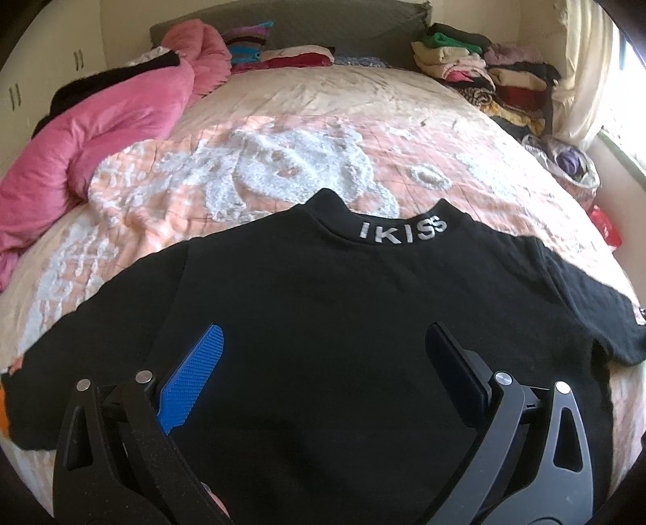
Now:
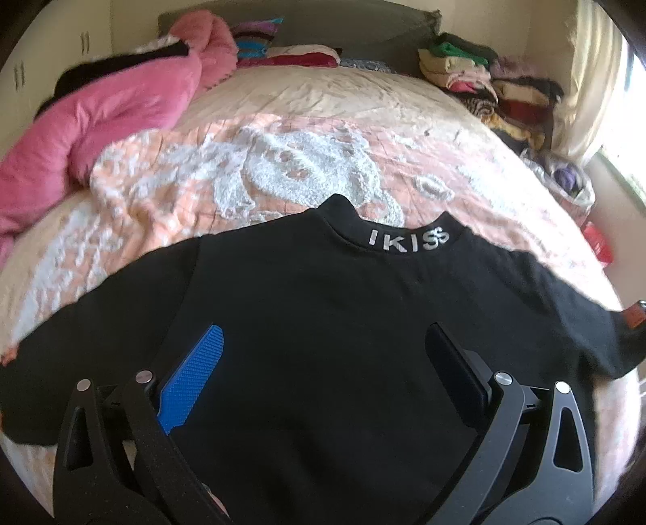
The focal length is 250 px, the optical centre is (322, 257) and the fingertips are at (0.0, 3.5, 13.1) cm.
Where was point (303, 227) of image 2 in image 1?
[289, 224]
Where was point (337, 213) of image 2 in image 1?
[325, 207]
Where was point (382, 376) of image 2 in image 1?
[375, 376]
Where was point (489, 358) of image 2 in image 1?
[492, 352]
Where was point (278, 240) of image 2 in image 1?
[265, 238]
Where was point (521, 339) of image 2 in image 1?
[528, 329]
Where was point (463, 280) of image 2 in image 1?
[462, 269]
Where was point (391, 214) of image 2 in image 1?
[386, 206]
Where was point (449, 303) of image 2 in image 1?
[447, 295]
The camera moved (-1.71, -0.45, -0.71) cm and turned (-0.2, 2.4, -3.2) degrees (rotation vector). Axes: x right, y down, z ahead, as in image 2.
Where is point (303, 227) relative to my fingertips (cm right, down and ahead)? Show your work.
In image 1: (289, 224)
Lens distortion: small
Without the rotation = (289, 224) rotated by (0.2, -2.4, 3.2) degrees = (280, 221)
Disparity in x = 280 - 303 = -23 px
Pixels from centre = 280 - 322 = -42 px
Depth = (focal length · move right - pixels from centre · move ahead) / disparity = (250 · (-1.71) - (-42) · (-0.71)) / (-23) = (-427.5 - 29.82) / (-23) = -457.32 / (-23) = 19.9 cm
Right of the camera = (x - centre x) · depth / focal length = (303 - 322) · 19.9 / 250 = -1.5 cm
Down from the camera = (y - centre y) · depth / focal length = (227 - 257) · 19.9 / 250 = -2.4 cm
From the fingertips = (right, down, depth) - fingertips = (-1.5, -2.4, 19.9) - (0.0, 3.5, 13.1) = (-1.5, -5.9, 6.8) cm
If I closed now, would that point be between the fingertips? no
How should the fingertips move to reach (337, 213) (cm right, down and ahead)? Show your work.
In image 1: (325, 207)
Lens distortion: small
Without the rotation = (325, 207) rotated by (0.2, -2.4, 3.2) degrees = (317, 206)
Disparity in x = 317 - 337 = -20 px
Pixels from centre = 317 - 322 = -5 px
Depth = (focal length · move right - pixels from centre · move ahead) / disparity = (250 · (-1.71) - (-5) · (-0.71)) / (-20) = (-427.5 - 3.55) / (-20) = -431.05 / (-20) = 21.6 cm
Right of the camera = (x - centre x) · depth / focal length = (337 - 322) · 21.6 / 250 = 1.3 cm
Down from the camera = (y - centre y) · depth / focal length = (213 - 257) · 21.6 / 250 = -3.8 cm
From the fingertips = (right, down, depth) - fingertips = (1.3, -3.8, 21.6) - (0.0, 3.5, 13.1) = (1.3, -7.3, 8.5) cm
If I closed now, would that point be between the fingertips? no
